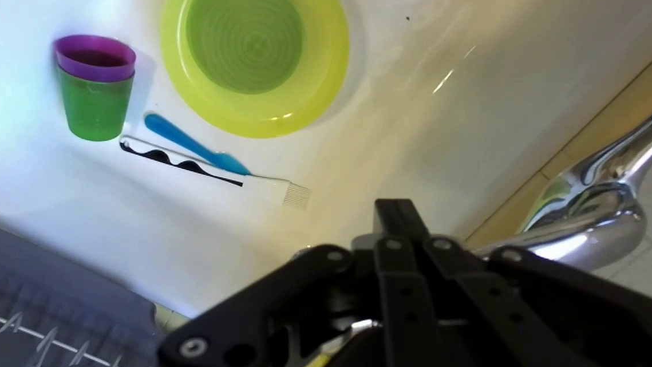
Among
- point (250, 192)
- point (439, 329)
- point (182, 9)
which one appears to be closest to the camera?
point (439, 329)

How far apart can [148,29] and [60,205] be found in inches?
8.61

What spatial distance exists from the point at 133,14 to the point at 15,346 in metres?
0.344

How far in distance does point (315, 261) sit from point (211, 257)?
448 millimetres

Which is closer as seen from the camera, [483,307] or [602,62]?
[483,307]

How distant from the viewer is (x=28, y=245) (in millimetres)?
380

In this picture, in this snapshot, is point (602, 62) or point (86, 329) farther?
point (86, 329)

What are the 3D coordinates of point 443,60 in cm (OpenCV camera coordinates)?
(13.2, -13.9, 47.8)

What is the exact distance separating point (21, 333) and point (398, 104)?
17.05 inches

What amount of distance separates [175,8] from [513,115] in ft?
1.106

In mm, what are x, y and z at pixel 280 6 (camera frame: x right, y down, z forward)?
(-45, -174, 413)

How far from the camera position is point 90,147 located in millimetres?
521

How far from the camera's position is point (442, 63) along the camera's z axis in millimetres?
479

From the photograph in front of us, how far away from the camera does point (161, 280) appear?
46.6 cm

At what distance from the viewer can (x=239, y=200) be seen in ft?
1.851

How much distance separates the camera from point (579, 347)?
0.349 feet

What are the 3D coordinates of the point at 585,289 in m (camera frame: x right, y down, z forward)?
(0.065, 0.026, 0.106)

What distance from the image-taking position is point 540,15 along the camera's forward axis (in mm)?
429

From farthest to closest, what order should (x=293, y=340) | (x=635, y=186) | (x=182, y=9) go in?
(x=182, y=9) > (x=635, y=186) > (x=293, y=340)

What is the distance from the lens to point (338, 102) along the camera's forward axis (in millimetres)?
503

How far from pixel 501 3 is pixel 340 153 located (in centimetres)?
24.0

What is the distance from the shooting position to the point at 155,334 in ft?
1.366

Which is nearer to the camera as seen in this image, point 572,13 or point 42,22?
point 572,13
